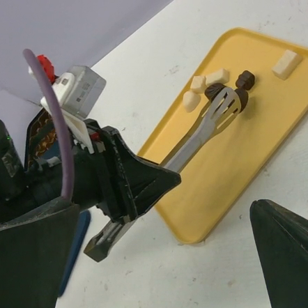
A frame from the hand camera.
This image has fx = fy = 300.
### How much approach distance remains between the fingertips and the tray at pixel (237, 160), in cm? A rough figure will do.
19 centimeters

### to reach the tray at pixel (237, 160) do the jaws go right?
yes

